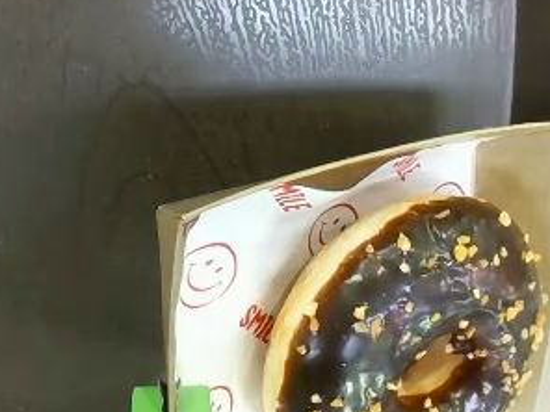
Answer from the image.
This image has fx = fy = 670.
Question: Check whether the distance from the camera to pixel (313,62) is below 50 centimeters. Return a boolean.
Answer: true

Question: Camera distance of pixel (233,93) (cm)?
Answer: 22 centimeters

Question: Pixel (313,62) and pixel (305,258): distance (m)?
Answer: 0.09 meters

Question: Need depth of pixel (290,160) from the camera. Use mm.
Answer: 232 millimeters

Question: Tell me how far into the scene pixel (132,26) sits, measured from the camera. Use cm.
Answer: 21 centimeters

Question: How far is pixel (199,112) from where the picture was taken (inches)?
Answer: 9 inches

